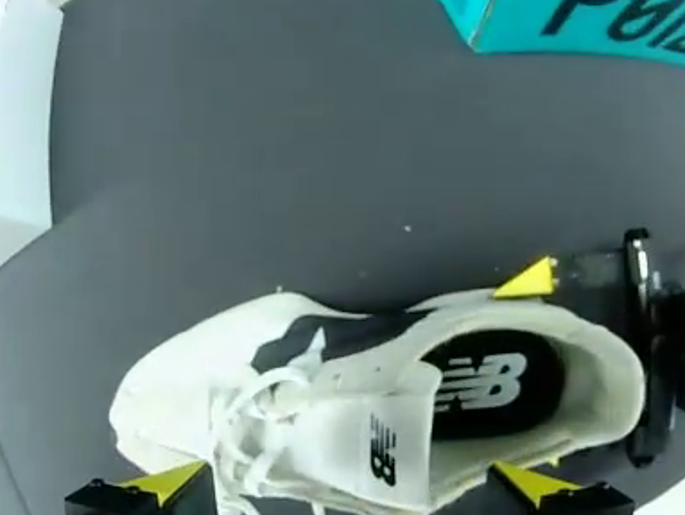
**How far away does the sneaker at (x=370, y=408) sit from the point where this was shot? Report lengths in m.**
Maybe 0.120 m.

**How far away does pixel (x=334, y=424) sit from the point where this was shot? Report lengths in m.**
Maybe 0.129 m.

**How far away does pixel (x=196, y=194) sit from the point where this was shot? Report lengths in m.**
Maybe 0.247 m.

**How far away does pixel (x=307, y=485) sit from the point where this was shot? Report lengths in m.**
Maybe 0.131 m.

